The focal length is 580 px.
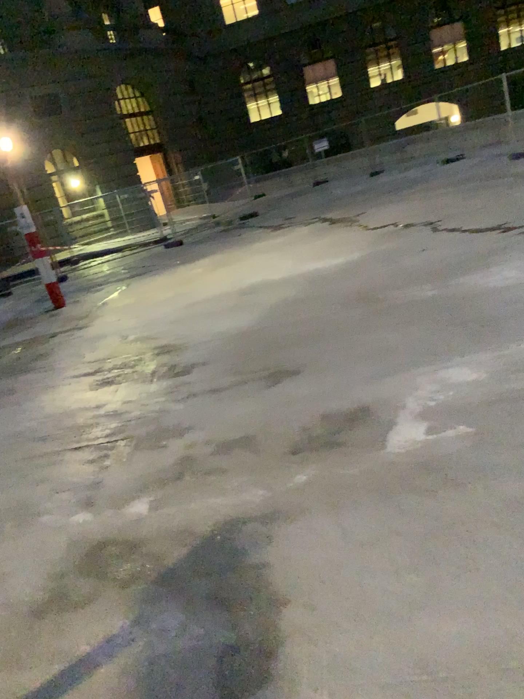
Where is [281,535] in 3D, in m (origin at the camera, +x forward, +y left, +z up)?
(2.54, -0.09, -0.84)

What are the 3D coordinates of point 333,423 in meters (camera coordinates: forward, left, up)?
(3.47, -0.43, -0.49)

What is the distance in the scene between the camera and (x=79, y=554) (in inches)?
111

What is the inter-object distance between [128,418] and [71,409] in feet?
2.56

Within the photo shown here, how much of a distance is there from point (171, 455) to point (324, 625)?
1.80 metres

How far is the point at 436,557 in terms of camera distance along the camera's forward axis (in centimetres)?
217

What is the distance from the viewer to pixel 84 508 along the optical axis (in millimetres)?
3246

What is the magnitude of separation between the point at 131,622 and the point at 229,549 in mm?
502

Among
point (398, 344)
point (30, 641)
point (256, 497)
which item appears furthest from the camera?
point (398, 344)

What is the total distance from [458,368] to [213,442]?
164 centimetres

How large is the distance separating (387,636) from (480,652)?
286mm

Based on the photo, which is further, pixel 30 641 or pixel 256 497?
pixel 256 497

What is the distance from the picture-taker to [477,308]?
4723 millimetres

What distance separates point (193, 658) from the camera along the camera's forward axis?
2004 millimetres

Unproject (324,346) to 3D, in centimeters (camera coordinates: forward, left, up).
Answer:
(483, -53, -4)

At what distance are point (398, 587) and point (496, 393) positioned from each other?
158 cm

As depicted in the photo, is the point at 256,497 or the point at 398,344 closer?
the point at 256,497

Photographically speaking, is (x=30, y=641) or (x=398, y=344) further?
(x=398, y=344)

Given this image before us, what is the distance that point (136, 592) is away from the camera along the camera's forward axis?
2.42 metres

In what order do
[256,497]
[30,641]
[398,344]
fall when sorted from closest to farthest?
[30,641], [256,497], [398,344]

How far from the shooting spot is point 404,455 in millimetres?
2908

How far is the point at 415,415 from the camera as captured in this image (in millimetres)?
3297

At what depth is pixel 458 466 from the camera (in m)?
2.69
